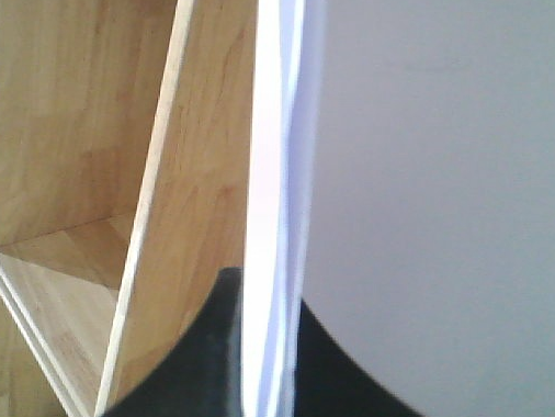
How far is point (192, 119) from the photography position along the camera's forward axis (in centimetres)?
37.4

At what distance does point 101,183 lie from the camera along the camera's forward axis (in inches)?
27.76

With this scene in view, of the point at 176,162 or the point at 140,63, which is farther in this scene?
the point at 140,63

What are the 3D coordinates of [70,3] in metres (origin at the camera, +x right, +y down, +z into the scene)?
(-0.214, -0.212, 0.542)

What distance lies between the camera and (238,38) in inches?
14.12

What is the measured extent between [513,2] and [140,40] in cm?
46.7

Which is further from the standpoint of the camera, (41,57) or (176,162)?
(41,57)

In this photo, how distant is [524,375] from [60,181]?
0.554 meters

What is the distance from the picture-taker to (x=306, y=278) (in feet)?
1.142

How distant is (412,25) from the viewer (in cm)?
26.9

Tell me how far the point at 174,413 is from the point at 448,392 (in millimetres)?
266

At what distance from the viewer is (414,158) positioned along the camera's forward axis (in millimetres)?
284

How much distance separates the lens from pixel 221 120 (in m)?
0.393

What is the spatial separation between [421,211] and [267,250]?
0.209 m

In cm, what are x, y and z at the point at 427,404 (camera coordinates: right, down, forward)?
(8.0, 10.5, 30.7)

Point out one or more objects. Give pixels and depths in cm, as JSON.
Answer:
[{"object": "paper", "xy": [446, 200], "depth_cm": 28.2}]

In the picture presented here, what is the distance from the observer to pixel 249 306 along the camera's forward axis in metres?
0.102

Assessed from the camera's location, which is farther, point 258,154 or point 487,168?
point 487,168
